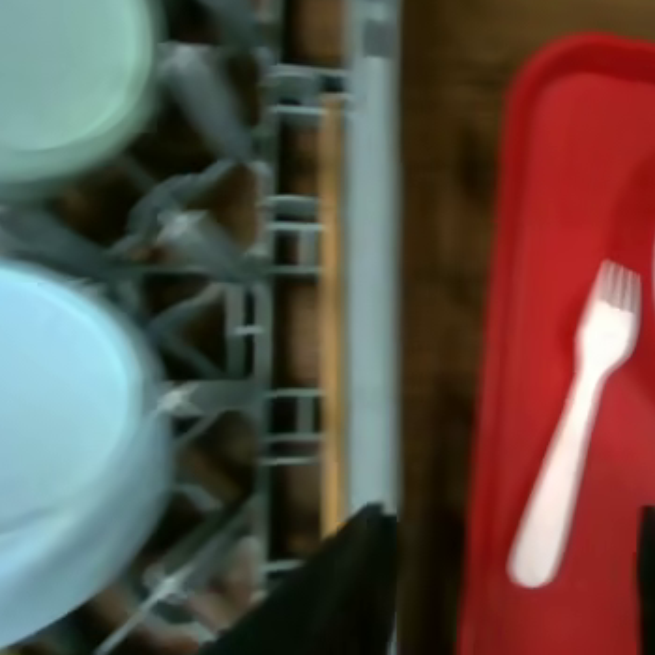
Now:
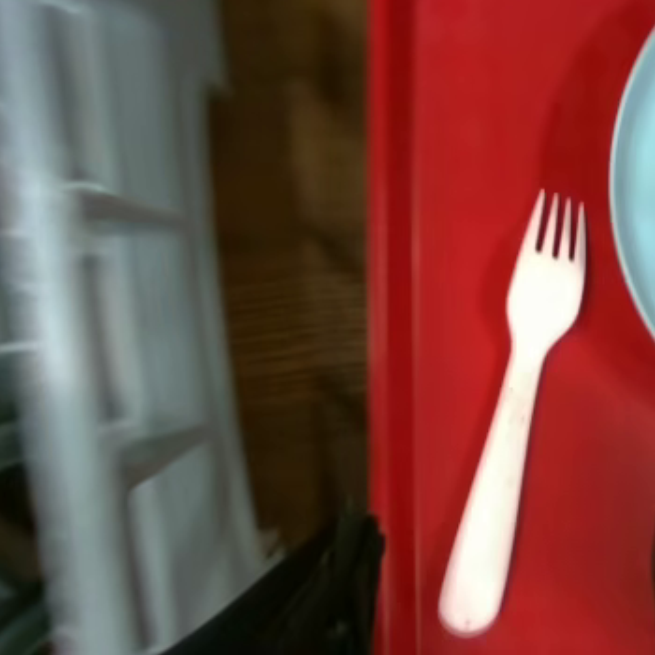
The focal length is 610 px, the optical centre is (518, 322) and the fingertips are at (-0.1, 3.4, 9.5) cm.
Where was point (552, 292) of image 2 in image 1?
[609, 334]
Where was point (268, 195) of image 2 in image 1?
[417, 246]
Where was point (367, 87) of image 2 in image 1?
[492, 178]
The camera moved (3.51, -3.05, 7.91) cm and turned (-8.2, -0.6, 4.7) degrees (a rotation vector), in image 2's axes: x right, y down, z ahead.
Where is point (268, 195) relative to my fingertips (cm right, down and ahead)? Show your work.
In image 1: (417, 246)
Lens distortion: small
Without the rotation = (417, 246) rotated by (8.2, 0.6, -4.7) degrees = (411, 164)
Parallax in x = 411 − 268 = 143 px
Pixels from centre = 411 − 518 = -107 px
Depth = (focal length × move right − pixels from centre × move ahead) ÷ parallax = (610 × 3.51 − (-107) × 7.91) ÷ 143 = (2141.1 − (-846.37)) ÷ 143 = 2987.47 ÷ 143 = 20.9 cm
Right of the camera = (x − centre x) × depth ÷ focal length = (268 − 518) × 20.9 ÷ 610 = -8.6 cm
Down from the camera = (y − centre y) × depth ÷ focal length = (195 − 322) × 20.9 ÷ 610 = -4.4 cm
Offset = (right, down, depth) − fingertips = (-8.6, -4.4, 20.9) − (-0.1, 3.4, 9.5) = (-8.5, -7.8, 11.4) cm
Is that point where the fingertips would close? no
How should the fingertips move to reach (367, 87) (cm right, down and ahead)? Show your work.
In image 1: (492, 178)
Lens distortion: small
Without the rotation = (492, 178) rotated by (8.2, 0.6, -4.7) degrees = (481, 85)
Parallax in x = 481 − 367 = 114 px
Pixels from centre = 481 − 518 = -37 px
Depth = (focal length × move right − pixels from centre × move ahead) ÷ parallax = (610 × 3.51 − (-37) × 7.91) ÷ 114 = (2141.1 − (-292.67)) ÷ 114 = 2433.77 ÷ 114 = 21.3 cm
Right of the camera = (x − centre x) × depth ÷ focal length = (367 − 518) × 21.3 ÷ 610 = -5.3 cm
Down from the camera = (y − centre y) × depth ÷ focal length = (87 − 322) × 21.3 ÷ 610 = -8.2 cm
Offset = (right, down, depth) − fingertips = (-5.3, -8.2, 21.3) − (-0.1, 3.4, 9.5) = (-5.2, -11.6, 11.8) cm
Is that point where the fingertips would close? no
